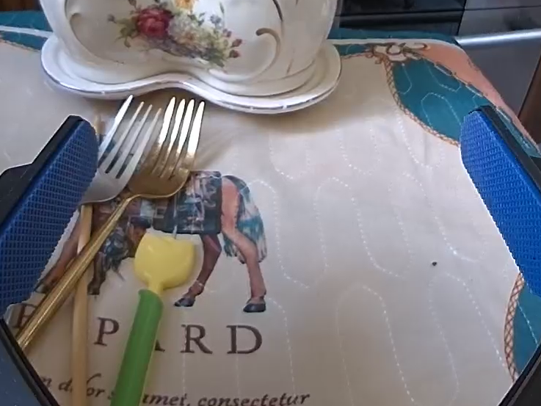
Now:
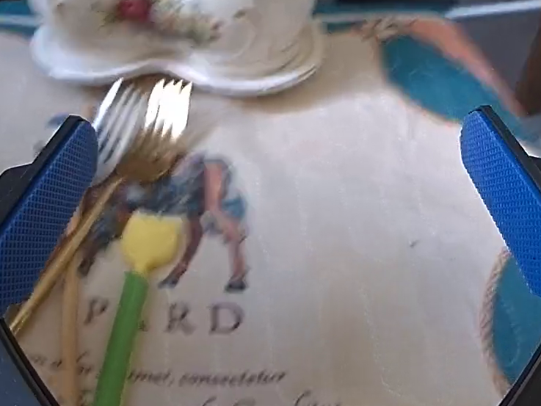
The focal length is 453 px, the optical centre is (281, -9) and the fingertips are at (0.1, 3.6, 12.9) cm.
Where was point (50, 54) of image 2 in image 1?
[60, 66]
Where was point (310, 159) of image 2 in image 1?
[327, 180]
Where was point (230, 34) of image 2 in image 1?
[250, 52]
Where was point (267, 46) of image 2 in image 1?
[286, 65]
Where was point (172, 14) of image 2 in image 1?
[192, 29]
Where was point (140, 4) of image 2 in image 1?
[159, 18]
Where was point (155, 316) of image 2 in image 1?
[171, 337]
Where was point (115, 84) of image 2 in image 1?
[127, 99]
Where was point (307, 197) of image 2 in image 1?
[325, 218]
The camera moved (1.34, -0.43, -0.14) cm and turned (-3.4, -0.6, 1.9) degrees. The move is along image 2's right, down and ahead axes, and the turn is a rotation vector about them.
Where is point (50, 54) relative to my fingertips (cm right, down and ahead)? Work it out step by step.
In image 1: (60, 66)
Lens distortion: too large to triangulate
Depth by eye ≈ 25.1 cm
Right of the camera ≈ -14.2 cm
Down from the camera ≈ 3.9 cm
Offset = (right, down, depth) − fingertips = (-14.2, 3.9, 25.1) − (0.1, 3.6, 12.9) = (-14.3, 0.3, 12.2) cm
If I closed now, would that point be between the fingertips? no
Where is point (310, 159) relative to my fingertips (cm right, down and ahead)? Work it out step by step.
In image 1: (327, 180)
Lens distortion: too large to triangulate
Depth by eye ≈ 21.8 cm
Right of the camera ≈ 1.5 cm
Down from the camera ≈ 8.5 cm
Offset = (right, down, depth) − fingertips = (1.5, 8.5, 21.8) − (0.1, 3.6, 12.9) = (1.4, 4.9, 8.9) cm
If I closed now, would that point be between the fingertips? no
